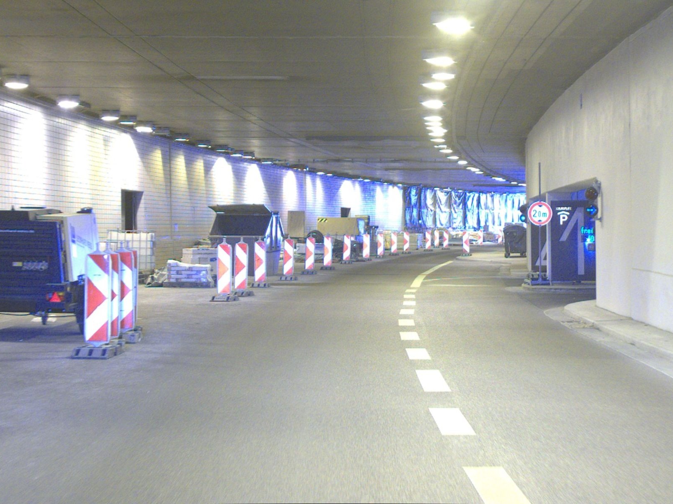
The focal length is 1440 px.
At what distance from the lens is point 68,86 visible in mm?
30584

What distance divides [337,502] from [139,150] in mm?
34289

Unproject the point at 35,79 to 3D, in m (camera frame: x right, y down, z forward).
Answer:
(-5.86, -3.34, 28.05)

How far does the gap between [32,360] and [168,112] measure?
21841 millimetres

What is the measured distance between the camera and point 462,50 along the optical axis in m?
23.5

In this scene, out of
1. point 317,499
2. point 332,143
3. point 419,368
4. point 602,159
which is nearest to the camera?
point 317,499

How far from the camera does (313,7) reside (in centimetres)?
1904

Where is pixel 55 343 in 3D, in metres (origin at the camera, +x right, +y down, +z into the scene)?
(-3.61, 1.17, 18.51)

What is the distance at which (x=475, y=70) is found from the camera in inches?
1048

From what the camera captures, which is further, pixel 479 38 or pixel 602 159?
pixel 602 159

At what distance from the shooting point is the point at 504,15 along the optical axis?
1868 cm

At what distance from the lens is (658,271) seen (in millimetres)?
20877

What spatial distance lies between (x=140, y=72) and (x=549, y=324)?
9588 millimetres

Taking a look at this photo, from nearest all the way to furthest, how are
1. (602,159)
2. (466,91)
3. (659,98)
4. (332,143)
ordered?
(659,98)
(602,159)
(466,91)
(332,143)

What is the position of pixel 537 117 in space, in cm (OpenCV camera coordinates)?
(538, -358, 3848)

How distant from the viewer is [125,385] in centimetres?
1380

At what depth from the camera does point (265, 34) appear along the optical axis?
21.8 m

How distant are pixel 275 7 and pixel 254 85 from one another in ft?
35.2

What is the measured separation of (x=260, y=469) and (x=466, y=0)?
1055cm

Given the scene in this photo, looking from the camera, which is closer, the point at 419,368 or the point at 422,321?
the point at 419,368

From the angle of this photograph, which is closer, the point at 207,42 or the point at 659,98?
the point at 659,98

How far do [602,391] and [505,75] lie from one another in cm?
1497

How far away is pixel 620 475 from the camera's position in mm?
8938
